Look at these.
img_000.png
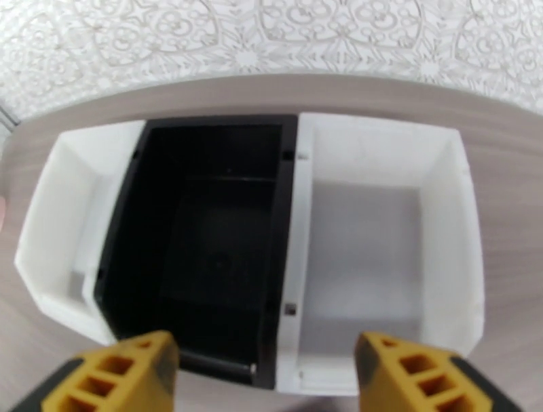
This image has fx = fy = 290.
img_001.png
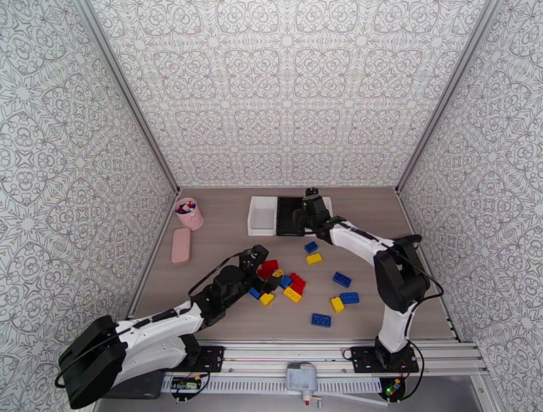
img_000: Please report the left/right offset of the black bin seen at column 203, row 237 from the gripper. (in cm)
5.7 left

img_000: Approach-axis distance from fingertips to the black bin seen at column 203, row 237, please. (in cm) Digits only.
14.3

